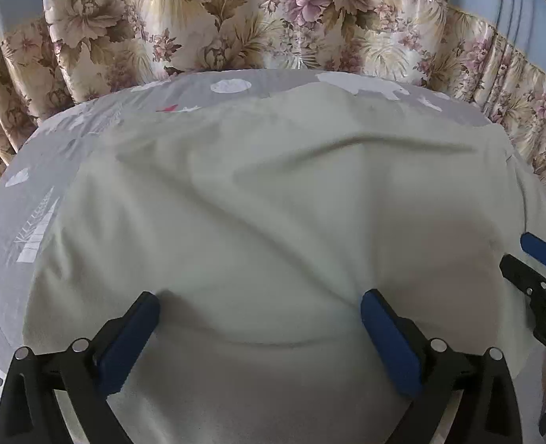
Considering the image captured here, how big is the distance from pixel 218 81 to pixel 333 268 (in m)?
0.340

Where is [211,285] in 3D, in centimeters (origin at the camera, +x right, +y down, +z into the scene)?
(-2.8, 2.9, 10.6)

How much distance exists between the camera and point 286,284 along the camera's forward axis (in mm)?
108

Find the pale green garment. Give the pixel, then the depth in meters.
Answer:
(277, 210), 0.126 meters

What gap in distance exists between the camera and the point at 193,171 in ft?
0.449

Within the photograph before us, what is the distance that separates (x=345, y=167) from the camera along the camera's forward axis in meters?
0.132

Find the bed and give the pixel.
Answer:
(0, 219)

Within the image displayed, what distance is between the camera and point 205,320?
0.098m

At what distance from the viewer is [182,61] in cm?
34.1

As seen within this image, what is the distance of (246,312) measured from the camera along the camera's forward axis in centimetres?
10.1

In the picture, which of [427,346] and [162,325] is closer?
[427,346]

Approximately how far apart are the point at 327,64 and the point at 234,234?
464 mm

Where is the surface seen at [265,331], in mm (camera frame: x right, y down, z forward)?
(-3, 47, 97)

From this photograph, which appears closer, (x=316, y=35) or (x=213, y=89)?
(x=213, y=89)

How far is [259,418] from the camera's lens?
0.243ft

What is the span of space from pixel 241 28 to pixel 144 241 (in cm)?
48.4

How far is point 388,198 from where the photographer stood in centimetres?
13.1

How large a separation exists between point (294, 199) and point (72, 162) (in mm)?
274

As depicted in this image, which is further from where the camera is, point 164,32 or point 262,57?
point 262,57
